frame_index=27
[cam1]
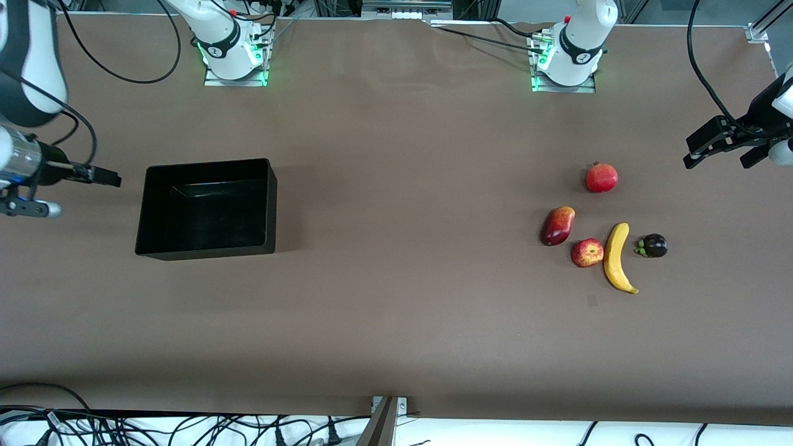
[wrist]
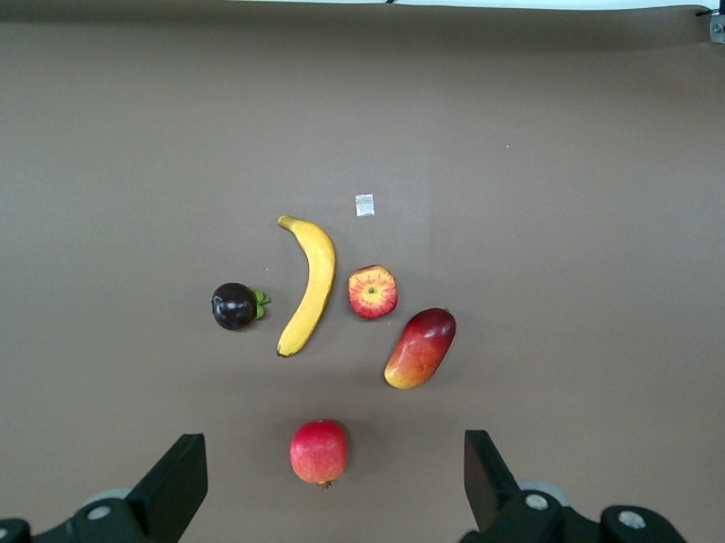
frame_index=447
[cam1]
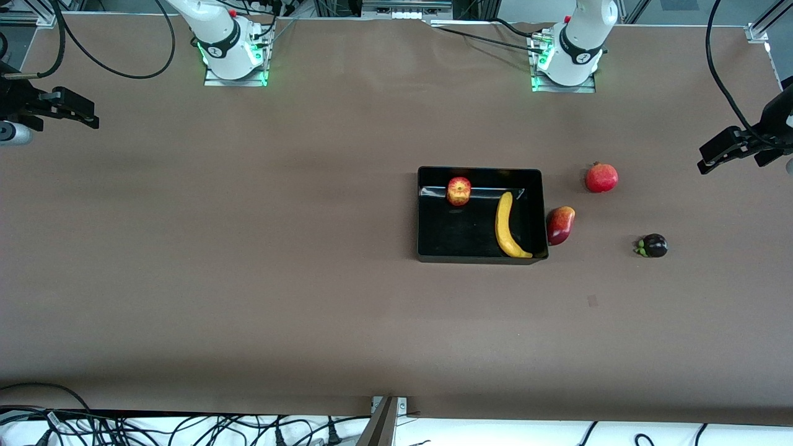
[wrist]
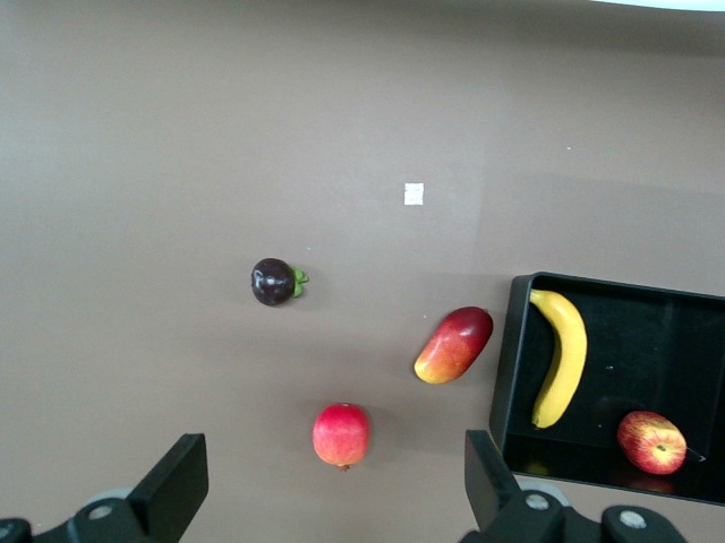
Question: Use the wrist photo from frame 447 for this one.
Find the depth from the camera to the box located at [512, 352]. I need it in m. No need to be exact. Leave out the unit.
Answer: 0.54

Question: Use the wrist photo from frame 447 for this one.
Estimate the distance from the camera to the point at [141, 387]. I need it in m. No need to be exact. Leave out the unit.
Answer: 0.63

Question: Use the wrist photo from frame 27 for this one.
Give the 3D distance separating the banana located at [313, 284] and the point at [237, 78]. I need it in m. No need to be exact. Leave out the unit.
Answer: 0.31

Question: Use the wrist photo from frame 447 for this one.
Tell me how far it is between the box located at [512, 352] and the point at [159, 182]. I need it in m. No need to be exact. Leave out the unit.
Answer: 0.52

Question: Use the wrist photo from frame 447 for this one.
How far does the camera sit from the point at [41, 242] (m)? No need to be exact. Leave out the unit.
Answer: 0.62

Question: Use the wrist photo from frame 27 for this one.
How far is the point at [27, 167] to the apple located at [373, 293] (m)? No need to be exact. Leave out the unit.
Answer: 0.51

